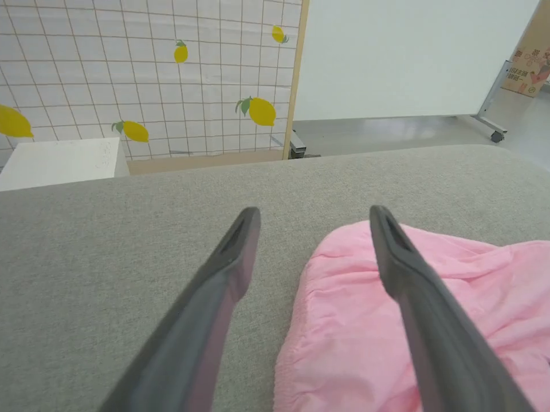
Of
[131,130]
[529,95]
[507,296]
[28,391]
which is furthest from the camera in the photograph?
[529,95]

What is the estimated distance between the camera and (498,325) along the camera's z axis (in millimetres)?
194

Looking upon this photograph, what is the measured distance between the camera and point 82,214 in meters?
0.27

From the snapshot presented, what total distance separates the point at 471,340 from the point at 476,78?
5.113 feet

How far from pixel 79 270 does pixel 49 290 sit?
0.02 m

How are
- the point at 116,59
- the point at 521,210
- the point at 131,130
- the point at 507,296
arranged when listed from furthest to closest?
the point at 131,130 → the point at 116,59 → the point at 521,210 → the point at 507,296

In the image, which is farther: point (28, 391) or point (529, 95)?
point (529, 95)

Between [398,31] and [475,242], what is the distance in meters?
0.98

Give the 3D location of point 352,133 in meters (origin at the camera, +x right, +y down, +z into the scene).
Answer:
(0.339, -0.325, 1.214)

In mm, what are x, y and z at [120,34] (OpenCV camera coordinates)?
(-331, -368, 613)

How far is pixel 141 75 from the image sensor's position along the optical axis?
678 millimetres

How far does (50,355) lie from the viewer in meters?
0.17

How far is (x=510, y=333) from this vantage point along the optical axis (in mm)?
184

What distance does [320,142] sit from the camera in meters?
1.15

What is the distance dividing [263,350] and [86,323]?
0.374 feet

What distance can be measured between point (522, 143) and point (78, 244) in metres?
1.93

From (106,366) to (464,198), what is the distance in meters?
0.39

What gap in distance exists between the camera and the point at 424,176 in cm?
36.7

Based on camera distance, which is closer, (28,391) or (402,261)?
(402,261)

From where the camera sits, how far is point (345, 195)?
1.040 feet

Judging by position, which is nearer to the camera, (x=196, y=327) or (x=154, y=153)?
(x=196, y=327)

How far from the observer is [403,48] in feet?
3.25

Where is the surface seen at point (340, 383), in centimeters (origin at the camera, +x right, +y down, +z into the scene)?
(3.4, 9.5, 15.0)
